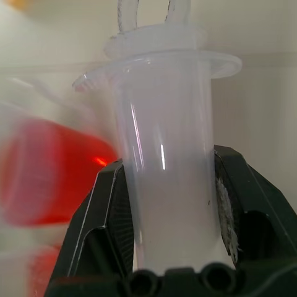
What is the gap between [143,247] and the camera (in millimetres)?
84

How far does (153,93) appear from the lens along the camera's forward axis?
0.078 m

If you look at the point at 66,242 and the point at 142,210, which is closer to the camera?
the point at 66,242

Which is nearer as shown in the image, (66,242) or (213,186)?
(66,242)

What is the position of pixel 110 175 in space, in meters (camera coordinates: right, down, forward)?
(-0.012, 0.009, 0.080)

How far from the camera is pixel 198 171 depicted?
8.0 cm

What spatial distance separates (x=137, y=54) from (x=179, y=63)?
0.045ft

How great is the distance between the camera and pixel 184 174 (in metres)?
0.080

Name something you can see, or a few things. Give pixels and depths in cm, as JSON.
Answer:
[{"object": "syringe", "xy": [167, 186], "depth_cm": 8.0}]

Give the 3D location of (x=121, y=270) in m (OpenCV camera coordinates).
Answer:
(-0.007, 0.034, 0.067)

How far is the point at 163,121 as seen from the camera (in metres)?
0.079

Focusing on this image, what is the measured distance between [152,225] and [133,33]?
64 mm

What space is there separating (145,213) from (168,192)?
11 mm

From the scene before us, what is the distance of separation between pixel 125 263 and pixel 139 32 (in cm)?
7.1

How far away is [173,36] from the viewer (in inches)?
3.07

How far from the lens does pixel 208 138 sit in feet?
0.268

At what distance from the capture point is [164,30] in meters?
0.077
